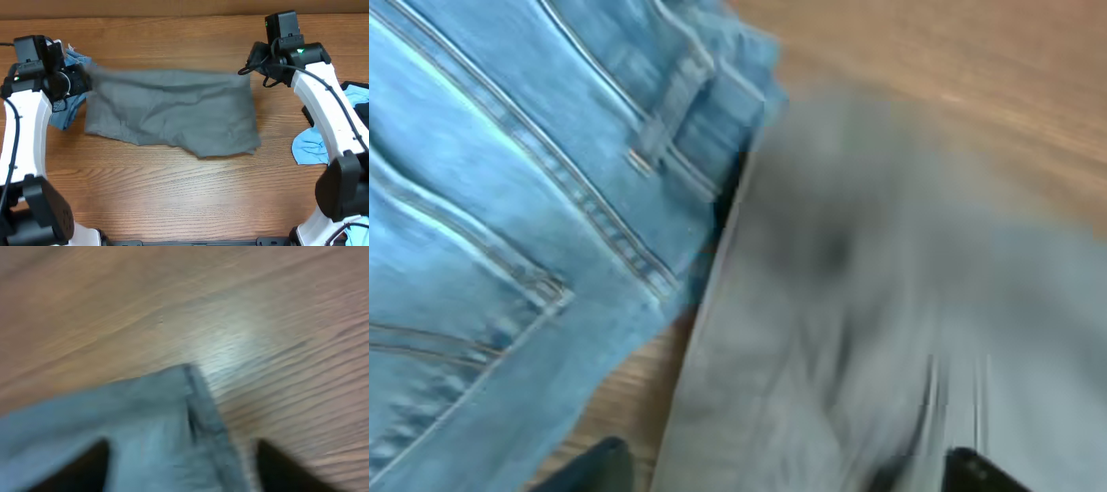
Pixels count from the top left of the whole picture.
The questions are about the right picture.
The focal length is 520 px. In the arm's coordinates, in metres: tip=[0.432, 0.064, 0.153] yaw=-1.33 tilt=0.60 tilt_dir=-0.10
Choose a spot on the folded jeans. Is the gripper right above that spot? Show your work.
Folded jeans: at (426, 238)
Spot straight below the gripper: (715, 386)
Gap right in the image ≈ -0.107 m
Gap up in the image ≈ 0.057 m
Image right, in the arm's axes = (cos(yaw), sin(yaw)) = (cos(-1.33), sin(-1.33)) = (0.238, -0.971)
Image up, in the arm's axes = (-sin(yaw), cos(yaw)) = (0.971, 0.238)
Move = gap right · image right + gap up · image up = -0.107 · (0.238, -0.971) + 0.057 · (0.971, 0.238) = (0.030, 0.117) m
New position = tip + move = (0.432, 0.064) + (0.030, 0.117) = (0.462, 0.181) m
Length of the move = √(0.030² + 0.117²) = 0.121 m
Lined up (within 0.02 m)? 0.121 ≥ 0.02, so no
